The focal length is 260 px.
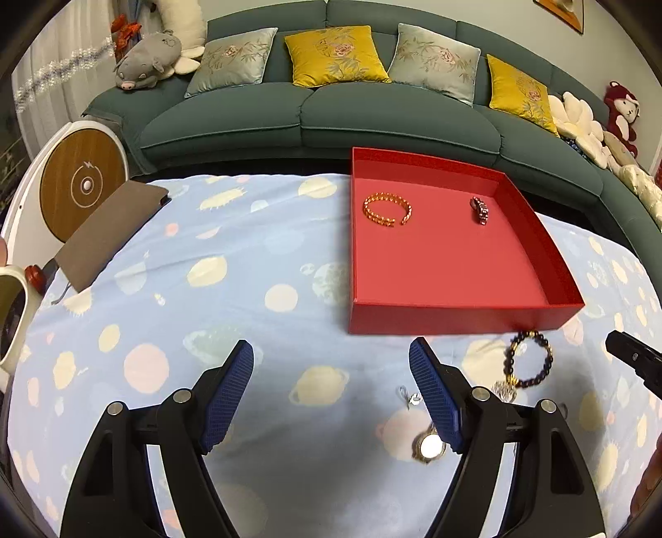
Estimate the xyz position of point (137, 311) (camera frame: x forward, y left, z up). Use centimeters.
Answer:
(20.9, 20.3, -3.4)

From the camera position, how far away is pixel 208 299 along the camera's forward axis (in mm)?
222

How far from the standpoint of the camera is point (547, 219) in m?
0.322

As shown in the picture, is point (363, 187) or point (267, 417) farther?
point (363, 187)

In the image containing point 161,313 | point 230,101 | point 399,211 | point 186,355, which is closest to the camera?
point 186,355

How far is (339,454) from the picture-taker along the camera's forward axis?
14.8 centimetres

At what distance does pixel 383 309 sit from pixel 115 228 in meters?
0.379

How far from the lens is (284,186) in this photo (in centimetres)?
32.9

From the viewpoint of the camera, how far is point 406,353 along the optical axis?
194 millimetres

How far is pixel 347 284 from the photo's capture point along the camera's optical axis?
0.236 metres

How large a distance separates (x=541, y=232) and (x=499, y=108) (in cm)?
108.5

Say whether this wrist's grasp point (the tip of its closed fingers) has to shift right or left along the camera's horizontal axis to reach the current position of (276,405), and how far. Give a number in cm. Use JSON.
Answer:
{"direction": "left", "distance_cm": 4.1}

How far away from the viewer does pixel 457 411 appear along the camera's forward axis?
2.63 inches

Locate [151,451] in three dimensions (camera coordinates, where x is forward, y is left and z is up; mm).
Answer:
(130, 144, -139)

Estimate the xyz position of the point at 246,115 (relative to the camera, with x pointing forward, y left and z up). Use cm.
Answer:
(70.9, 29.2, 55.1)

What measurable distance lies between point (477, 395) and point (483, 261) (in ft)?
0.762

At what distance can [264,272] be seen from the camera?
0.243 metres

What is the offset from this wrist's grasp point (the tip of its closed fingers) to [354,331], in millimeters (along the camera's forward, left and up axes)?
(68, -18, -7)

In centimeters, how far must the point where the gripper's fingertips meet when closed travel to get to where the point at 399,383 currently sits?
8.5

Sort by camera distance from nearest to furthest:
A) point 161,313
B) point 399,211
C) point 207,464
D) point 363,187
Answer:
1. point 207,464
2. point 161,313
3. point 399,211
4. point 363,187

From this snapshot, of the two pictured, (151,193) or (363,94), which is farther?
(363,94)

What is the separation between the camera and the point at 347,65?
2.650ft

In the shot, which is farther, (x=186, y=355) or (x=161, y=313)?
(x=161, y=313)

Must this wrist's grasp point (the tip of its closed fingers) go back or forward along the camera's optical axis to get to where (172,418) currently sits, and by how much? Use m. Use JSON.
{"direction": "back", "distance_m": 0.073}

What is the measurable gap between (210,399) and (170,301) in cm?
19.2

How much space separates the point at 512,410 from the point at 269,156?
98.2cm

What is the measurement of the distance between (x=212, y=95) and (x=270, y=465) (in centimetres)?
120.4
